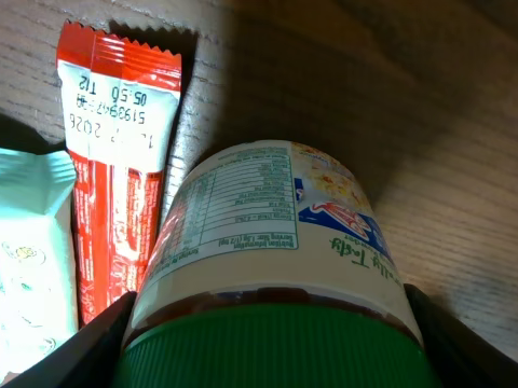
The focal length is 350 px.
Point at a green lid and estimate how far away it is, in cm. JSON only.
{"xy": [258, 345], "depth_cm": 5.5}
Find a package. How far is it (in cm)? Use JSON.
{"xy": [119, 74], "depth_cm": 9.0}
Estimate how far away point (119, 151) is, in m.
0.10
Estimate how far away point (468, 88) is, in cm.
10.0
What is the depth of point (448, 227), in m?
0.13
